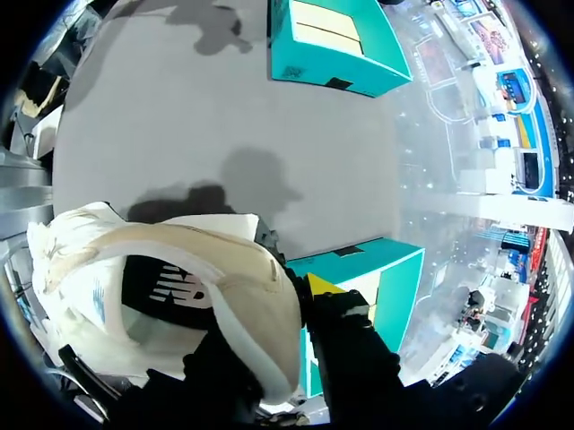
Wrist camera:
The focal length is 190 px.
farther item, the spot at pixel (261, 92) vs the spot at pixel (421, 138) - the spot at pixel (421, 138)
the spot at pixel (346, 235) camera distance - 0.436 meters
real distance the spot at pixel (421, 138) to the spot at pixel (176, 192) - 0.725 meters
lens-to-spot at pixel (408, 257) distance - 0.328 meters
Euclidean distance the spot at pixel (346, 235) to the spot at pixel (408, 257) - 0.158 meters
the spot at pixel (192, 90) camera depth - 0.297 meters
